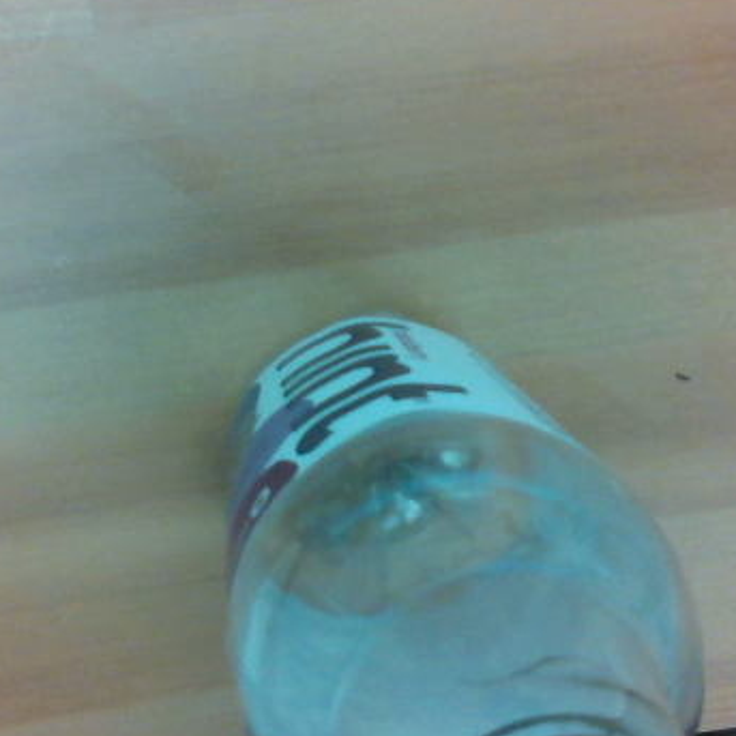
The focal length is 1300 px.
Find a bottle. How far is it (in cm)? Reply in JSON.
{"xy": [464, 634], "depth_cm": 14.5}
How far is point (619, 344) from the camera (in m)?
0.303
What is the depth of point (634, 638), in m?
0.151
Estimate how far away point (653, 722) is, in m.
0.130
